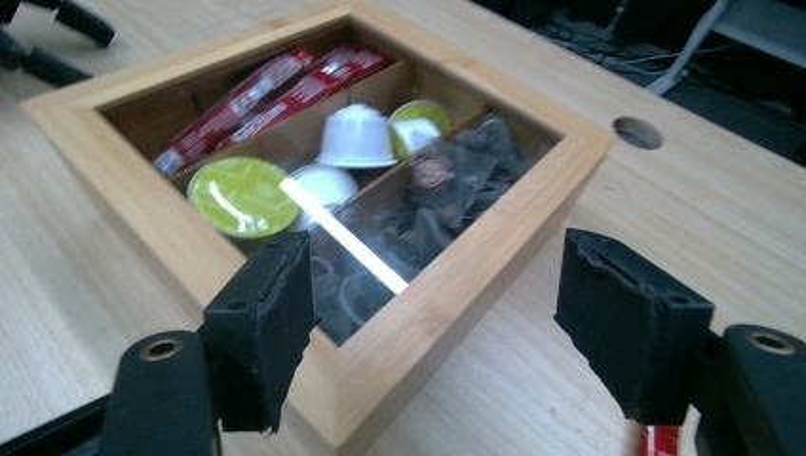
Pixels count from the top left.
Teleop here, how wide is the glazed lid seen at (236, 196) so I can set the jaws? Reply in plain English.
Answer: Approximately 0.041 m.
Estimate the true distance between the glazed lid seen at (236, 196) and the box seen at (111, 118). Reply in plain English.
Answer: Just about 0.097 m.
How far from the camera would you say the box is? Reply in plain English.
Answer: Its depth is about 0.230 m.
